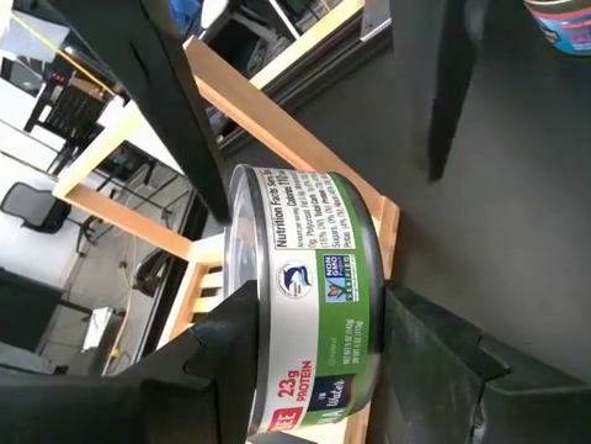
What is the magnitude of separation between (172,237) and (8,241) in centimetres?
422.5

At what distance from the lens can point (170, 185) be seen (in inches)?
128.60

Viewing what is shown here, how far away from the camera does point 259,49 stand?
2.228m

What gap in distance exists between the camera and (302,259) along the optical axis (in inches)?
3.72

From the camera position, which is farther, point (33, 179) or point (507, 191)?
point (33, 179)

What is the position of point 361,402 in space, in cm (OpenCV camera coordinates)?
(1.7, 4.7, 10.4)

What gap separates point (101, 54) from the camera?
8.3 centimetres

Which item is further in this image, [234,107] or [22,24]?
[22,24]

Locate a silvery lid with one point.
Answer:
(243, 237)

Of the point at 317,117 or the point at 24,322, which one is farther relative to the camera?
the point at 24,322

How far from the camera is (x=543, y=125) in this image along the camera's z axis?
21.9 centimetres

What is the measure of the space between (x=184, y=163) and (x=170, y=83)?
19 mm

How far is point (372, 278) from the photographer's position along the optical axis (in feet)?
0.320

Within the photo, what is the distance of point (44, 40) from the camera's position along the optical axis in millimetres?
2811

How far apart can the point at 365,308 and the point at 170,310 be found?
398 millimetres

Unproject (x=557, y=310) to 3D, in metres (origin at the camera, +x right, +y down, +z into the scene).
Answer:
(0.113, 0.038, 0.172)

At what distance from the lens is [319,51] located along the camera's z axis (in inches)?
17.92

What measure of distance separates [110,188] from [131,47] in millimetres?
4541
